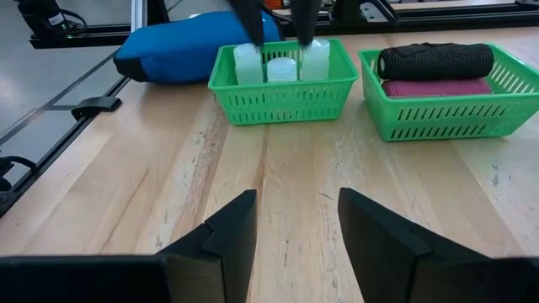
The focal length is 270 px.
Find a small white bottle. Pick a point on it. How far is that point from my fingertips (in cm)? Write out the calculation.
Where the fingertips would meet: at (297, 199), depth: about 10.9 cm
Small white bottle: at (281, 66), depth: about 28.5 cm
Ahead = object depth - fingertip depth = 28.5 - 10.9 = 17.6 cm
Right of the fingertips: about 0.1 cm
Down from the fingertips: about -11.0 cm
Straight-line distance = sqrt(ahead^2 + right^2 + down^2) = sqrt(17.6^2 + 0.1^2 + (-11.0)^2) = 20.8 cm
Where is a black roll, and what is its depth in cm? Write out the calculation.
Position in the image: (427, 61)
Opposite edges: (435, 44), (435, 79)
Apparent span = 79 - 44 = 35 px
Real span: about 3.7 cm
Distance from the camera = focal length * real span / apparent span = 270 * 3.7 / 35 = 28.5 cm
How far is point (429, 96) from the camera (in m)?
0.27
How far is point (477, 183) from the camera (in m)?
0.23
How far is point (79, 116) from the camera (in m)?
0.37
